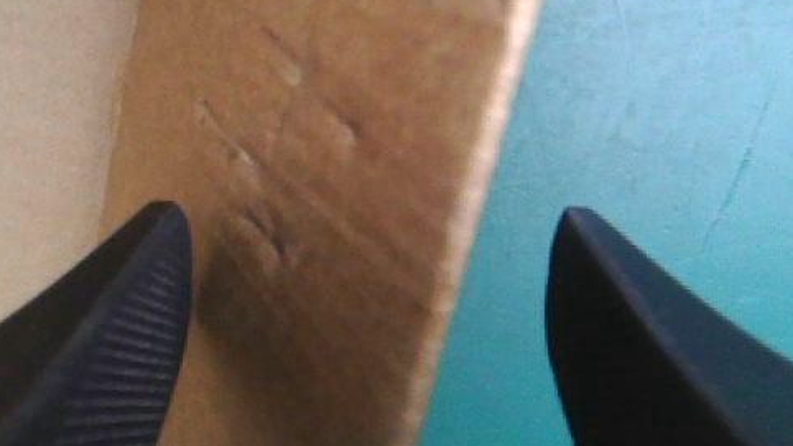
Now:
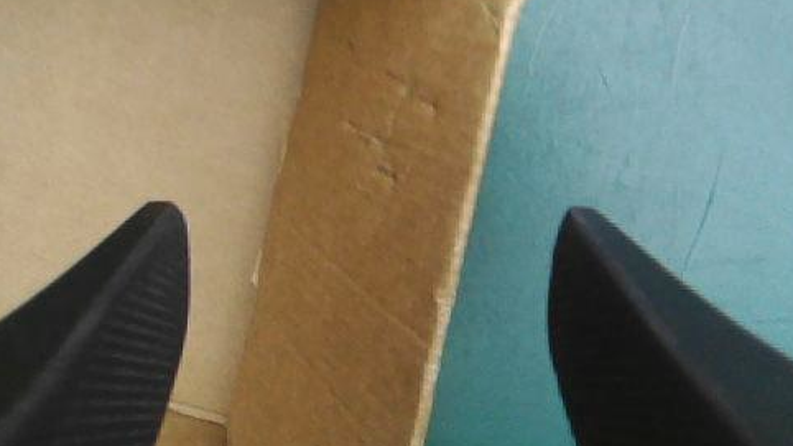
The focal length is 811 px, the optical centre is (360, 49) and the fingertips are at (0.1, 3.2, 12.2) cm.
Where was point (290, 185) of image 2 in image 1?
[122, 175]
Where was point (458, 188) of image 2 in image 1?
[400, 336]
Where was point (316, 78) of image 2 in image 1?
[155, 1]
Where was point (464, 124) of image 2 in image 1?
[419, 196]
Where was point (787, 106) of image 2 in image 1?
out of view
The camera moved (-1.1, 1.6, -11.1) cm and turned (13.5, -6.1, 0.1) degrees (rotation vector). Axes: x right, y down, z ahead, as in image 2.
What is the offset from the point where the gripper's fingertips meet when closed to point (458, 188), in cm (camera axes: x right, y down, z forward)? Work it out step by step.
Same point in image 1: (400, 336)
Lens distortion: small
Corrected for the turn = (400, 336) rotated by (-13.5, 6.1, -0.1) degrees = (499, 581)
Parallax in y = 581 - 188 = 393 px
Pixels from centre = 581 - 49 = 532 px
Depth = (focal length * move down - pixels from centre * move ahead) / parallax = (811 * 1.6 - 532 * (-11.1)) / 393 = (1297.6 - (-5905.2)) / 393 = 7202.8 / 393 = 18.3 cm
Right of the camera = (x - centre x) * depth / focal length = (458 - 360) * 18.3 / 811 = 2.2 cm
Down from the camera = (y - centre y) * depth / focal length = (188 - 49) * 18.3 / 811 = 3.1 cm
From the fingertips = (right, down, depth) - fingertips = (2.2, 3.1, 18.3) - (0.1, 3.2, 12.2) = (2.1, -0.1, 6.1) cm
If I closed now, would that point be between the fingertips? no
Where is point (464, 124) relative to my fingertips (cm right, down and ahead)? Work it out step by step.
Same point in image 1: (419, 196)
Lens distortion: small
Corrected for the turn = (419, 196) rotated by (-13.5, 6.1, -0.1) degrees = (516, 410)
Parallax in y = 410 - 124 = 286 px
Pixels from centre = 410 - 49 = 361 px
Depth = (focal length * move down - pixels from centre * move ahead) / parallax = (811 * 1.6 - 361 * (-11.1)) / 286 = (1297.6 - (-4007.1)) / 286 = 5304.7 / 286 = 18.5 cm
Right of the camera = (x - centre x) * depth / focal length = (464 - 360) * 18.5 / 811 = 2.4 cm
Down from the camera = (y - centre y) * depth / focal length = (124 - 49) * 18.5 / 811 = 1.7 cm
From the fingertips = (right, down, depth) - fingertips = (2.4, 1.7, 18.5) - (0.1, 3.2, 12.2) = (2.3, -1.5, 6.3) cm
If I closed now, would that point be between the fingertips? no
